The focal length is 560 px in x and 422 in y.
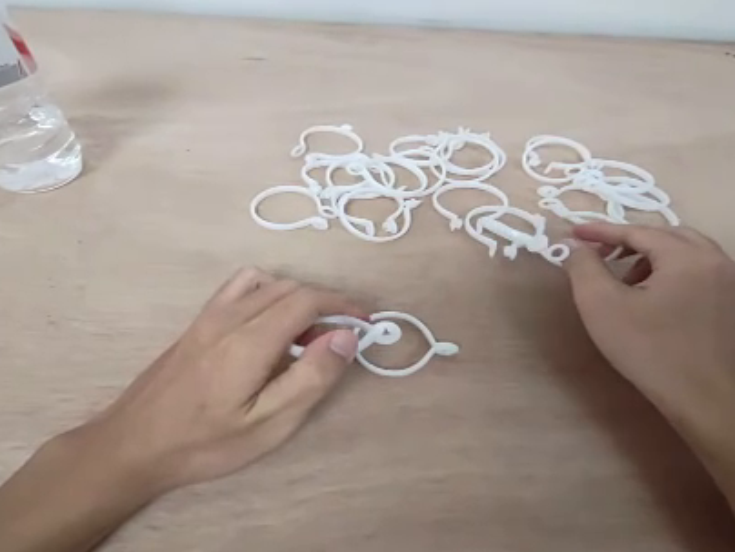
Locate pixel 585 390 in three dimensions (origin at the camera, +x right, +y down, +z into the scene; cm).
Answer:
(10.7, 7.1, 31.5)

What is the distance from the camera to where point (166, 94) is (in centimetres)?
41.1

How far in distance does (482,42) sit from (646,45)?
0.551ft

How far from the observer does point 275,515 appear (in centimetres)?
26.4

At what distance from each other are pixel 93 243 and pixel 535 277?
0.268 metres

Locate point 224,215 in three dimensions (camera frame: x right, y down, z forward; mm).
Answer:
(-93, -53, 352)

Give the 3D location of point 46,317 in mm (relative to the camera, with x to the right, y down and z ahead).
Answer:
(-177, 28, 303)

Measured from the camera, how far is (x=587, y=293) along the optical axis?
29.2 cm

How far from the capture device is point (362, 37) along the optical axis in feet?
1.563

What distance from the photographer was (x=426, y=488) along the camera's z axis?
0.277 meters

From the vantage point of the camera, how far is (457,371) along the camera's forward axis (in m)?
0.311

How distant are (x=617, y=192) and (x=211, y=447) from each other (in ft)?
1.054

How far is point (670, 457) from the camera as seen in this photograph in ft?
0.990

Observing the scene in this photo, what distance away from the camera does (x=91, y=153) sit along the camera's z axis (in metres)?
0.378

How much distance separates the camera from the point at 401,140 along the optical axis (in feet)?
1.326
